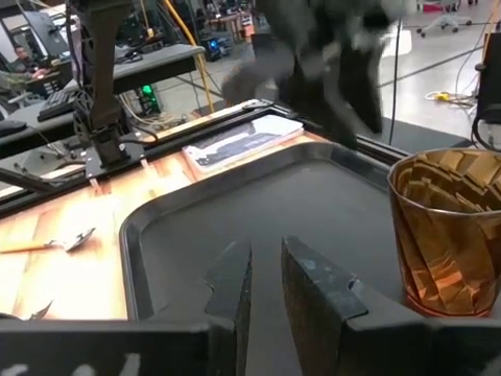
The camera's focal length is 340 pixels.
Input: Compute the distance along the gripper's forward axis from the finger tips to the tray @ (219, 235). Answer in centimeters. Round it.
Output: about 30 cm
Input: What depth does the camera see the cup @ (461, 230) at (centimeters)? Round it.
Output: about 21 cm
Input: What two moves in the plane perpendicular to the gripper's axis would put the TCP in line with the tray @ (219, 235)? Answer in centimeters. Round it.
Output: 3 cm left, 16 cm down
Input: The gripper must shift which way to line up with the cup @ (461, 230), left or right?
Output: right
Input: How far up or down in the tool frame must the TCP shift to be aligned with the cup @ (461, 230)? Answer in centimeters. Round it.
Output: 4 cm down
